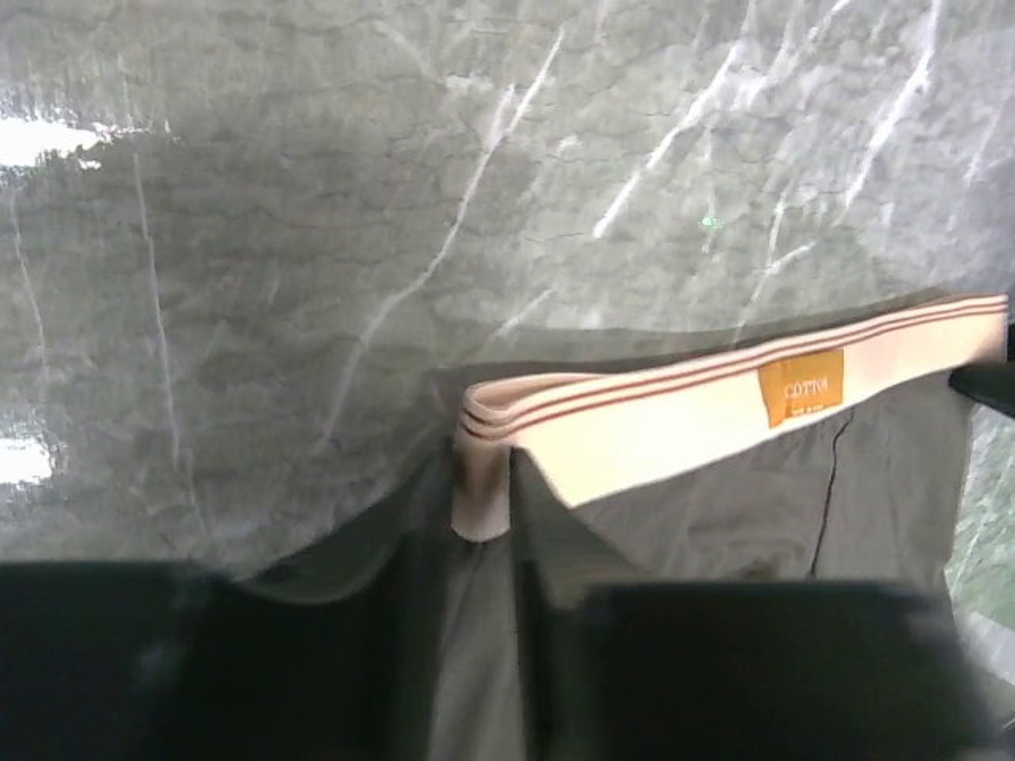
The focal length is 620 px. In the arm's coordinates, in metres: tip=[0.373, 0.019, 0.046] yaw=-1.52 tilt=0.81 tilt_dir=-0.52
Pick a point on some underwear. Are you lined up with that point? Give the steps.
Underwear: at (600, 435)
Where the gripper would land if it went straight down: (425, 421)
Gap right in the picture: about 0.050 m
Gap up in the picture: about -0.007 m
Picture right, in the arm's axes = (cos(yaw), sin(yaw)) = (cos(-1.52), sin(-1.52)) = (0.051, -0.999)
Picture up, in the arm's axes = (-sin(yaw), cos(yaw)) = (0.999, 0.051)
Move = gap right * picture right + gap up * picture up = 0.050 * (0.051, -0.999) + (-0.007) * (0.999, 0.051) = (-0.004, -0.050) m
New position = tip + move = (0.373, 0.019) + (-0.004, -0.050) = (0.369, -0.031) m
Length of the move = sqrt((-0.004)^2 + (-0.050)^2) = 0.050 m
Lined up (within 0.02 m)? 0.050 >= 0.02, so no
